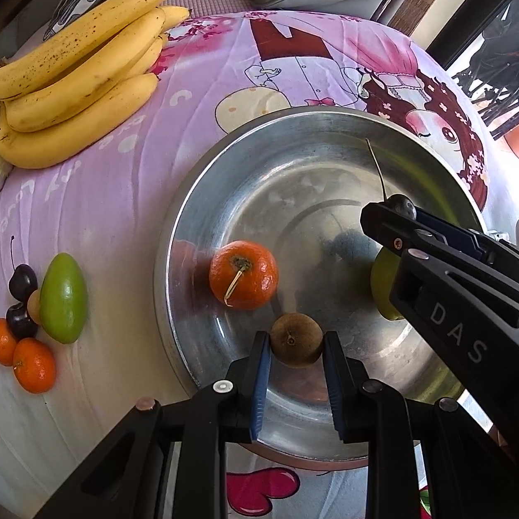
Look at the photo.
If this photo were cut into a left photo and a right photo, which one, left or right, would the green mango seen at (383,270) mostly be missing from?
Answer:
Left.
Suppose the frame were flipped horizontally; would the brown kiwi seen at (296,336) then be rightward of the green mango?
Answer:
Yes.
